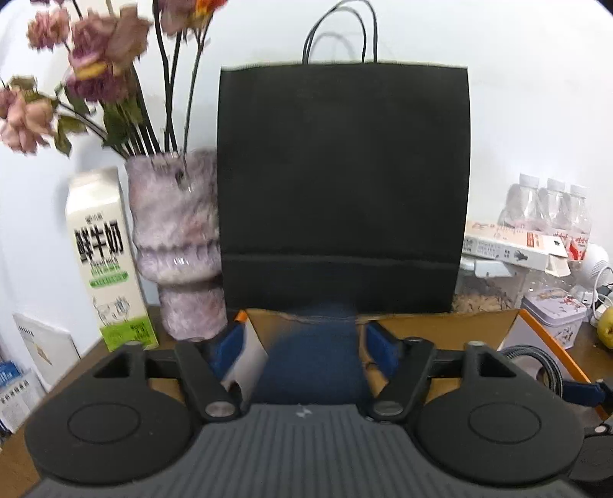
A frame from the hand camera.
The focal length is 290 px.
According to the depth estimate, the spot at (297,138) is 26 centimeters from the camera.
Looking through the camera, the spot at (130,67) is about 18 centimeters away.
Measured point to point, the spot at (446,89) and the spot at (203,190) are 27 centimeters apart.
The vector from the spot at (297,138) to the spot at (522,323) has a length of 32 centimeters.
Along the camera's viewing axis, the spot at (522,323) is 26 centimeters out.
